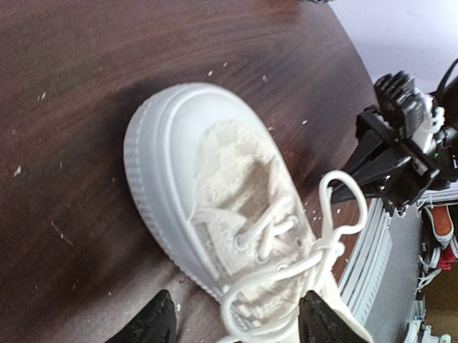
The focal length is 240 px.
1. How far should I advance the hand so its fingertips are level with the shoe at (213, 192)?
[A] 2.2 cm
[B] 3.2 cm
[C] 4.6 cm
[D] 6.8 cm
[C]
2. Report the horizontal and vertical correction that brings the gripper in line with the shoe at (213, 192).
[A] left 1.3 cm, down 2.9 cm
[B] left 1.3 cm, up 2.9 cm
[B]
